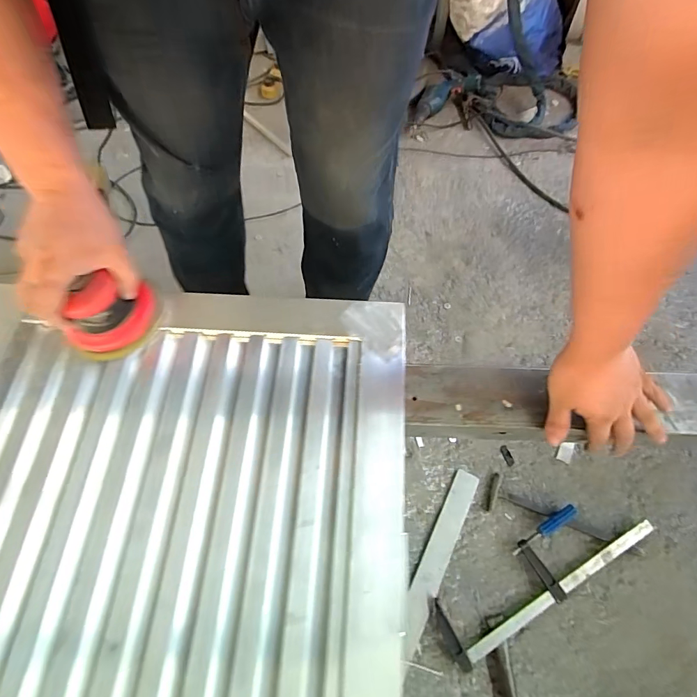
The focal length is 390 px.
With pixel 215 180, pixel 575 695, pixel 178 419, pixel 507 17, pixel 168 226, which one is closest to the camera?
pixel 178 419

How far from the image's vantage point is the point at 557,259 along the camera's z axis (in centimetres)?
109.9

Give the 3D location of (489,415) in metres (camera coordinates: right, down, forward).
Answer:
(0.173, 0.082, 0.475)

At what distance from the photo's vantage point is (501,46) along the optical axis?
130.6 cm

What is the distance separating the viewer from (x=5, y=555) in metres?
0.386

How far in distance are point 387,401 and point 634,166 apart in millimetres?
289

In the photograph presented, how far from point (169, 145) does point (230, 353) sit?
28.3 centimetres

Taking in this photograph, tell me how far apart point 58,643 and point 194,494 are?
163mm

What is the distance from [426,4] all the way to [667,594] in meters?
1.086

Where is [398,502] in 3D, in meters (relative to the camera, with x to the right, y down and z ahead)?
(0.050, 0.154, 0.388)

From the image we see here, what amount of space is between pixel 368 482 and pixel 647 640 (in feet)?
2.599

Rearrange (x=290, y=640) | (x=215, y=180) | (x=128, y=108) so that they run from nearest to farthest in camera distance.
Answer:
(x=290, y=640) → (x=128, y=108) → (x=215, y=180)

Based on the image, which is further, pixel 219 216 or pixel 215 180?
pixel 219 216

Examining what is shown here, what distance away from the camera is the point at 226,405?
439 mm

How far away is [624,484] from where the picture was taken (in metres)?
0.880

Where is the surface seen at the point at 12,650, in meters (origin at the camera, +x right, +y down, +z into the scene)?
(-0.300, 0.270, 0.346)

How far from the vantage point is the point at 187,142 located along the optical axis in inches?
19.61

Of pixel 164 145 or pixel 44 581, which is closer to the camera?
pixel 44 581

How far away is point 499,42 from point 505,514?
1.471 meters

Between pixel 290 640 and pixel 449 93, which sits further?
pixel 449 93

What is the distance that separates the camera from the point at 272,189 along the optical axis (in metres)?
1.249

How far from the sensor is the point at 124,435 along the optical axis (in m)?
0.425

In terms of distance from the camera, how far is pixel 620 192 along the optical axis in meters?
0.247
